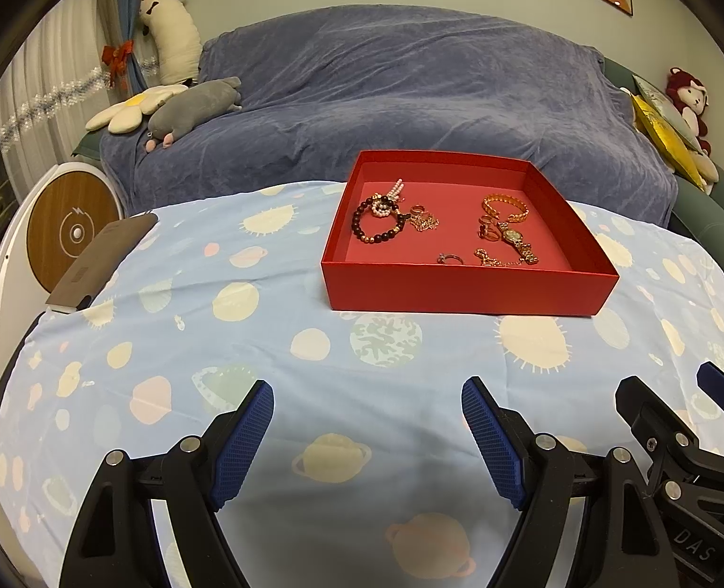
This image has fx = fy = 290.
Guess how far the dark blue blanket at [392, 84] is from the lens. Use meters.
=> ~0.899 meters
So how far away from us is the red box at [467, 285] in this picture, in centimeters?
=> ~20.0 centimeters
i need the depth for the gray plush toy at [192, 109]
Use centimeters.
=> ~81.7 centimeters
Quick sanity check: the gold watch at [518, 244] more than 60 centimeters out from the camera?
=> no
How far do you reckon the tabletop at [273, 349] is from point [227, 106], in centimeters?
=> ~123.4 centimeters
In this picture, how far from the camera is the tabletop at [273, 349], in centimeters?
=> ~21.0 centimeters
